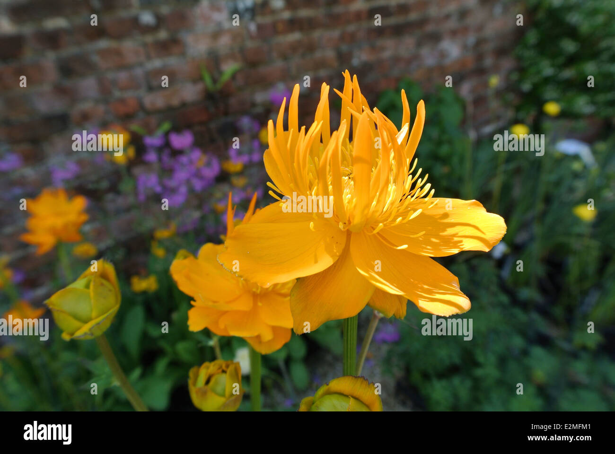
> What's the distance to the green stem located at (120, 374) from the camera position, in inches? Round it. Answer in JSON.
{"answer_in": 6}
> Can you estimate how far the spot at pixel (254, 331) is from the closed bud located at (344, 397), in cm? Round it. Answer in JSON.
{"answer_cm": 4}
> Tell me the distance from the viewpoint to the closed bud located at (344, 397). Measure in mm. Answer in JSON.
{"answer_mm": 119}
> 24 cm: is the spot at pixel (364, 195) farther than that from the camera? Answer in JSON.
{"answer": false}
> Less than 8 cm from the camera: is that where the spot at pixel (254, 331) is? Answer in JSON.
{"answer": false}
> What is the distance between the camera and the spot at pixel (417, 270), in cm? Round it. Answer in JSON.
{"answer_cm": 15}
